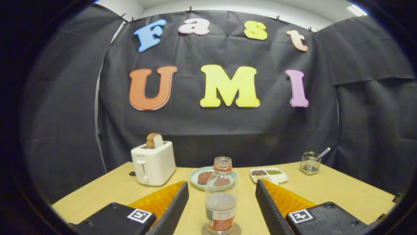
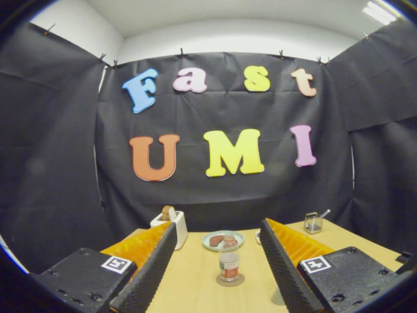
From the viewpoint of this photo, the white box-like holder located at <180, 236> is 71.9 centimeters away.
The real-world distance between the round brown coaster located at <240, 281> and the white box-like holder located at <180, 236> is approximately 38.5 centimeters.
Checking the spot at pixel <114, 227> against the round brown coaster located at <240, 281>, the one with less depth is the round brown coaster located at <240, 281>.
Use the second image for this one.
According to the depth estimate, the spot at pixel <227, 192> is 95.0 centimeters from the camera.
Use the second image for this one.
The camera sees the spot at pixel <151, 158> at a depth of 99.7 centimeters.
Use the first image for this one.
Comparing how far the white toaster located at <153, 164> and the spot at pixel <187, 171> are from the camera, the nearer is the white toaster located at <153, 164>.
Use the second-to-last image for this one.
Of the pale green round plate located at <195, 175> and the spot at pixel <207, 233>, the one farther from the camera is the pale green round plate located at <195, 175>.
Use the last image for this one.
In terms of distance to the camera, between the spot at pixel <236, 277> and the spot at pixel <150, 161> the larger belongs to the spot at pixel <150, 161>.
